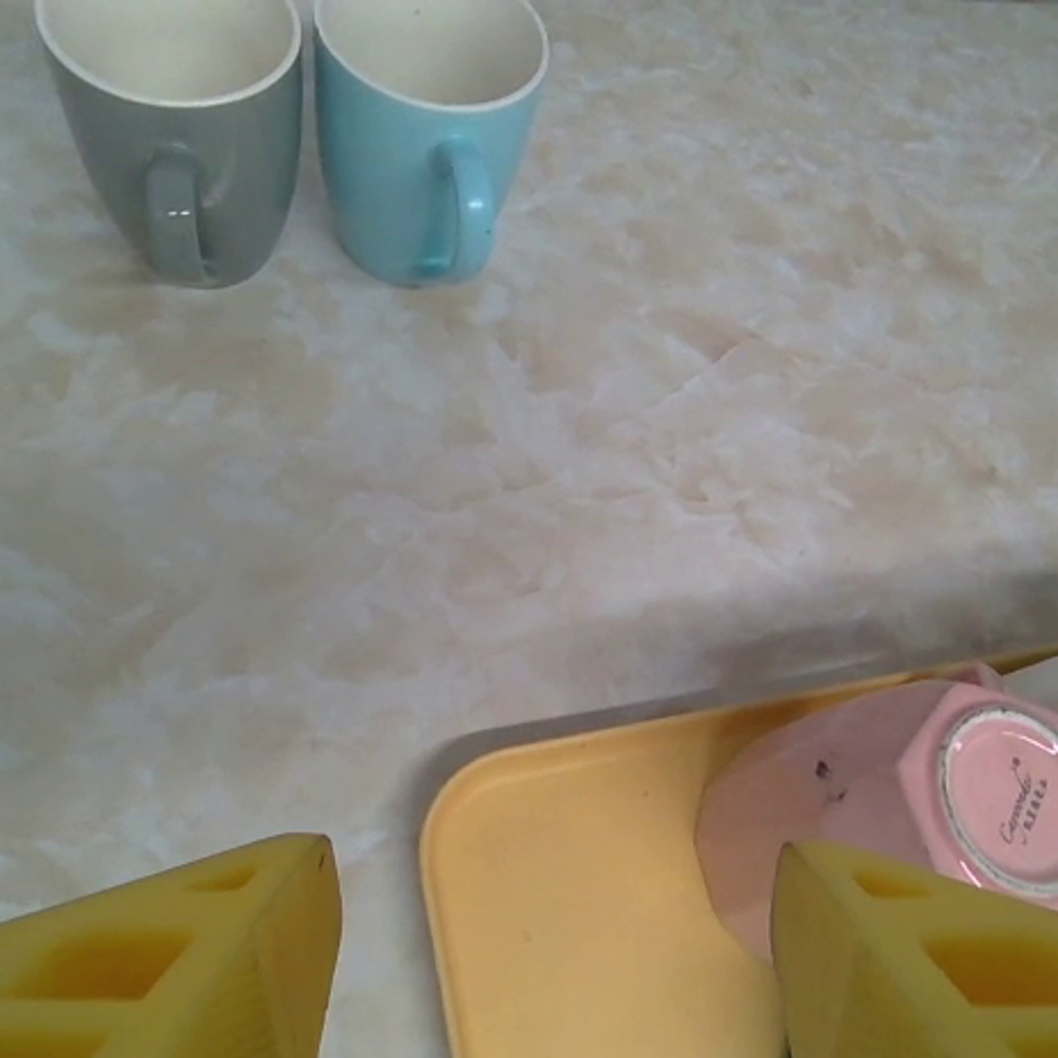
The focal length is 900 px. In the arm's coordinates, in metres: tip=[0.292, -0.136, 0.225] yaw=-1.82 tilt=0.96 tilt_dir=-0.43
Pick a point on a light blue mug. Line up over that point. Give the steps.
Light blue mug: pixel (425, 80)
Spot straight below the gripper: (382, 974)
Gap right in the picture ≈ -0.020 m, after correcting for the viewing angle (in raw pixels, the point is right of the landing spot)
Gap up in the picture ≈ 0.316 m
Picture right, in the arm's axes = (cos(yaw), sin(yaw)) = (cos(-1.82), sin(-1.82)) = (-0.247, -0.969)
Picture up, in the arm's axes = (-sin(yaw), cos(yaw)) = (0.969, -0.247)
Move = gap right × picture right + gap up × picture up = -0.020 × (-0.247, -0.969) + 0.316 × (0.969, -0.247) = (0.311, -0.059) m
New position = tip + move = (0.292, -0.136) + (0.311, -0.059) = (0.603, -0.195) m
Distance to move = √(0.311² + (-0.059)²) = 0.317 m
Lined up to begin with (within 0.02 m)? 0.317 ≥ 0.02, so no
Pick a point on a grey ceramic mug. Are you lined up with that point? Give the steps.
Grey ceramic mug: pixel (172, 188)
Spot straight below the gripper: (382, 974)
Gap right in the picture ≈ -0.093 m
Gap up in the picture ≈ 0.216 m
Picture right, in the arm's axes = (cos(yaw), sin(yaw)) = (cos(-1.82), sin(-1.82)) = (-0.247, -0.969)
Picture up, in the arm's axes = (-sin(yaw), cos(yaw)) = (0.969, -0.247)
Move = gap right × picture right + gap up × picture up = -0.093 × (-0.247, -0.969) + 0.216 × (0.969, -0.247) = (0.232, 0.037) m
New position = tip + move = (0.292, -0.136) + (0.232, 0.037) = (0.524, -0.099) m
Distance to move = √(0.232² + 0.037²) = 0.235 m
Lined up (within 0.02 m)? 0.235 ≥ 0.02, so no
